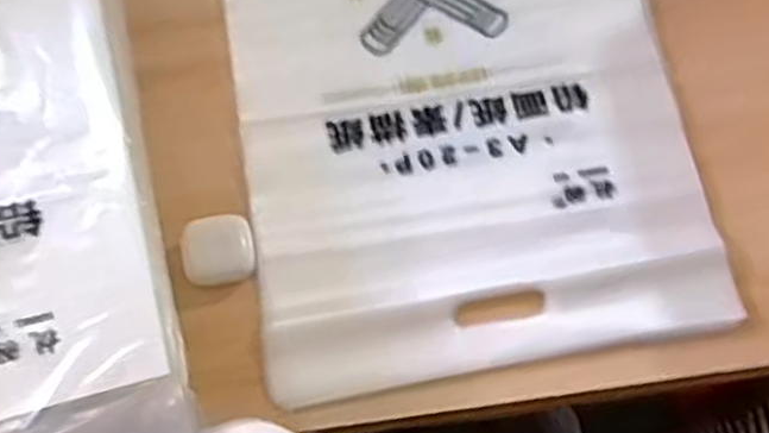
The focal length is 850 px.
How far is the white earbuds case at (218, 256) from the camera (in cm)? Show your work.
Endpoints: (180, 252), (256, 252)
Physical size ~ 5.3 cm
Size in pixels = 256 - 180 = 76 px
Depth = focal length * physical size / size in pixels = 850 * 5.3 / 76 = 59.3 cm
